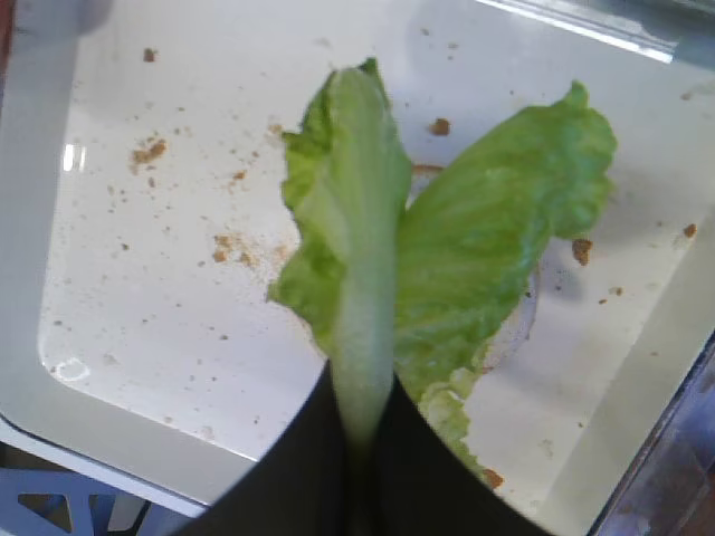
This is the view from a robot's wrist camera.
Estimate how far from the lens the surface at <356, 308> is. Answer in inches.
roughly 3.6 inches
Can you estimate how far the surface at <307, 53> is from the surface at <522, 40> (inches)?
roughly 2.9 inches
For the log: distance between the surface at <332, 398> and the surface at <356, 308> (inches)?
roughly 0.7 inches
